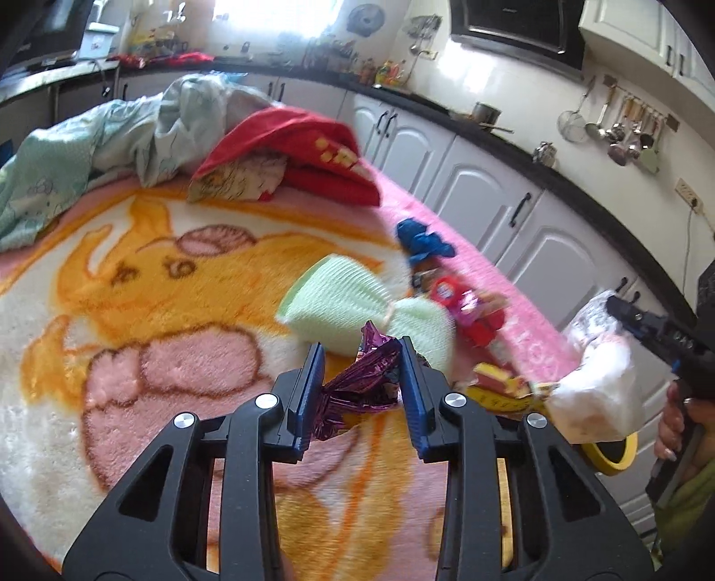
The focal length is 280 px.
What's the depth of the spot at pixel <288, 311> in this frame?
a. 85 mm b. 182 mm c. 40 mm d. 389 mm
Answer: b
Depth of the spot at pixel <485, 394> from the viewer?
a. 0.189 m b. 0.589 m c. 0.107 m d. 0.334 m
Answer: a
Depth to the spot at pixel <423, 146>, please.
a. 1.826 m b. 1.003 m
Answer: b
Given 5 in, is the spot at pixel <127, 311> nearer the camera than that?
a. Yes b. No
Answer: b
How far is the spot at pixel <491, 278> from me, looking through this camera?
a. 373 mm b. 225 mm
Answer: a
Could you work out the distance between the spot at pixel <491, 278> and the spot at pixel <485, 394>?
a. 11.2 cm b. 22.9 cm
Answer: b
